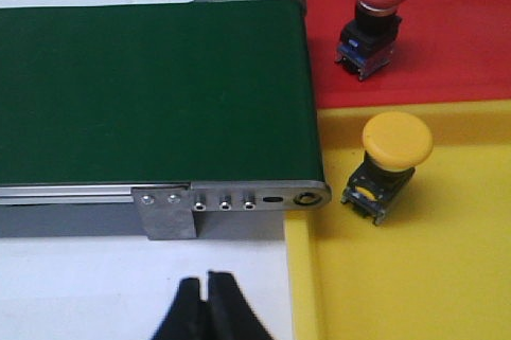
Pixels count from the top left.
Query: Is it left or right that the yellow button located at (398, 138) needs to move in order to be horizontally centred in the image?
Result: left
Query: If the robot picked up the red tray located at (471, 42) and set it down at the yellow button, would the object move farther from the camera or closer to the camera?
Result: closer
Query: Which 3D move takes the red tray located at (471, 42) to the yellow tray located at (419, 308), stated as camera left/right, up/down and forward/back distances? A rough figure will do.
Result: left 9 cm, down 19 cm, back 11 cm
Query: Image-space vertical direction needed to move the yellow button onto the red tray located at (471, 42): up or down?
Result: up
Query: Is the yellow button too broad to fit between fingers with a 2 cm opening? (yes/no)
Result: yes
